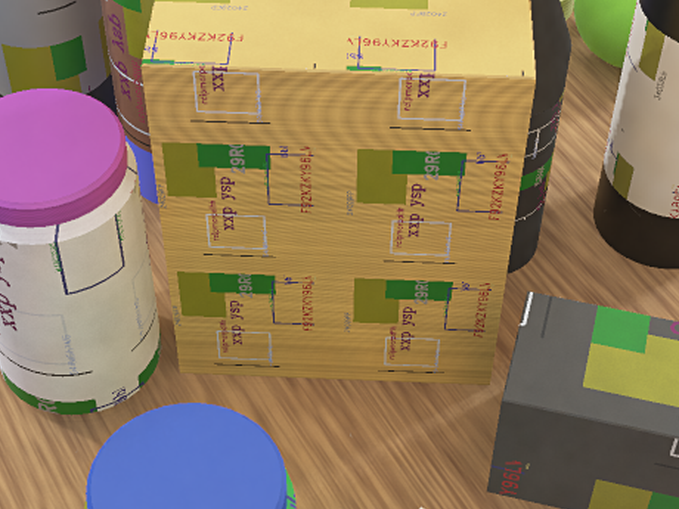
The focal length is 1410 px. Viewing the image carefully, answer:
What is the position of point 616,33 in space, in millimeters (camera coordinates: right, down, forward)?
(163, -130, 832)

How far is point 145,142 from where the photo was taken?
0.761 metres

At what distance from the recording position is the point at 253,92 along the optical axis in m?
0.571

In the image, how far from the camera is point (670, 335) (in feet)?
2.093

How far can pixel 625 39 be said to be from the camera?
0.832 metres

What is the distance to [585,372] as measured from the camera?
62.4 cm

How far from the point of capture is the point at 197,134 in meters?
0.590

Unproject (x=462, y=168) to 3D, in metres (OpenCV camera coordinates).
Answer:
(0.052, -0.036, 0.599)

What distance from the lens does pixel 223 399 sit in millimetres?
705

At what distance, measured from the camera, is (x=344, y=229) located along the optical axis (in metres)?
0.630

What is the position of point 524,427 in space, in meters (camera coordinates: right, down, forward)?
(0.082, 0.077, 0.623)

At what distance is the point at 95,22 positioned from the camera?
0.773m
